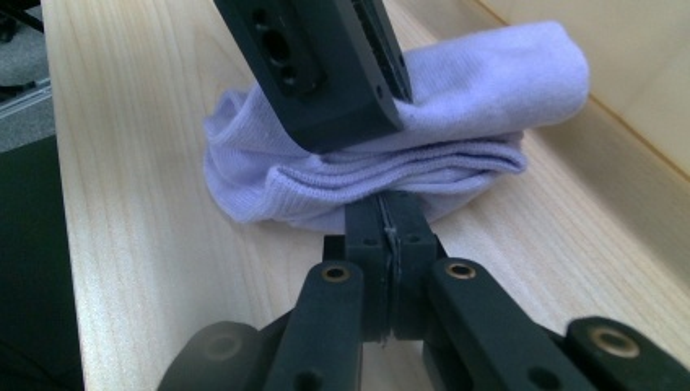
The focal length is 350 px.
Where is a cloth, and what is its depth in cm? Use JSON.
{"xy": [498, 79], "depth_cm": 7.3}
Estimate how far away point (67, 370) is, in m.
0.21
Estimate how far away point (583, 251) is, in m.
0.10
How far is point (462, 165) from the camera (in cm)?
8.3
